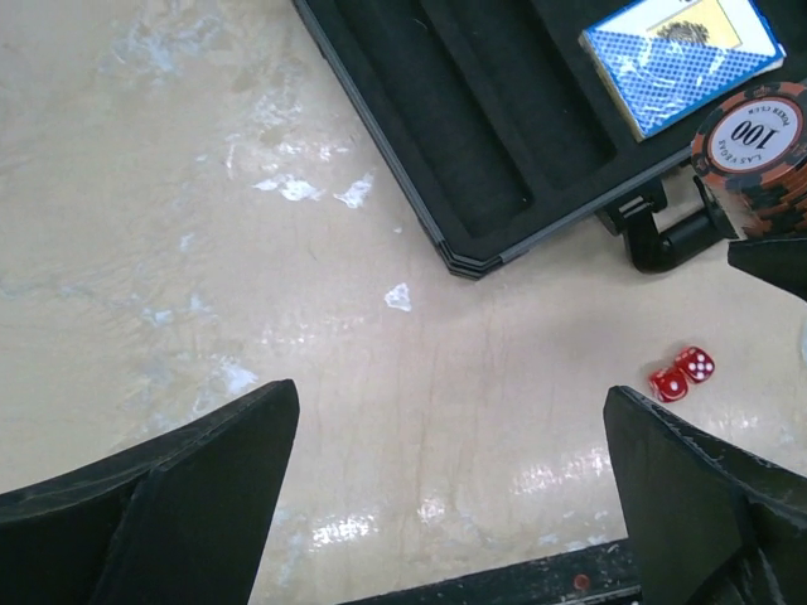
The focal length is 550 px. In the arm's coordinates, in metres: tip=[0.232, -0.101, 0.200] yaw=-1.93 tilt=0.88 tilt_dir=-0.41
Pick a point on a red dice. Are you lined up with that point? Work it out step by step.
Red dice: pixel (695, 362)
Spot straight below the gripper: (446, 357)
Offset right in the image ≈ 0.153 m
Offset up in the image ≈ -0.003 m
Image right, in the arm's axes = (cos(yaw), sin(yaw)) = (cos(-1.93), sin(-1.93)) = (-0.352, -0.936)
Image up, in the arm's axes = (-sin(yaw), cos(yaw)) = (0.936, -0.352)
Move = offset right × image right + offset up × image up = 0.153 × (-0.352, -0.936) + (-0.003) × (0.936, -0.352) = (-0.057, -0.142) m
New position = tip + move = (0.232, -0.101) + (-0.057, -0.142) = (0.175, -0.243) m
Distance to move = √((-0.057)² + (-0.142)²) = 0.153 m
Lined up (within 0.02 m)? 0.153 ≥ 0.02, so no
